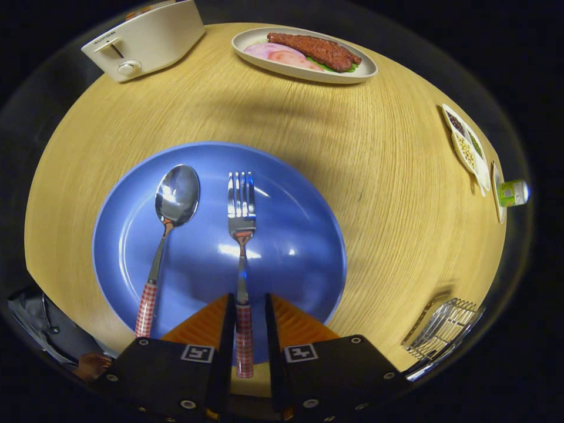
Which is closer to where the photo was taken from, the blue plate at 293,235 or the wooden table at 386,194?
The blue plate.
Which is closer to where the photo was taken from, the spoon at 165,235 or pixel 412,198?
The spoon at 165,235.
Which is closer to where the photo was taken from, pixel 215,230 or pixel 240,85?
Pixel 215,230.
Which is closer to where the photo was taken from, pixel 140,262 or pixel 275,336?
Pixel 275,336.
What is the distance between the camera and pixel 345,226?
17.2 centimetres.
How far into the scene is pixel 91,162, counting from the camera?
15.2 centimetres.
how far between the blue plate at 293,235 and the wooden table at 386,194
11.3 centimetres.
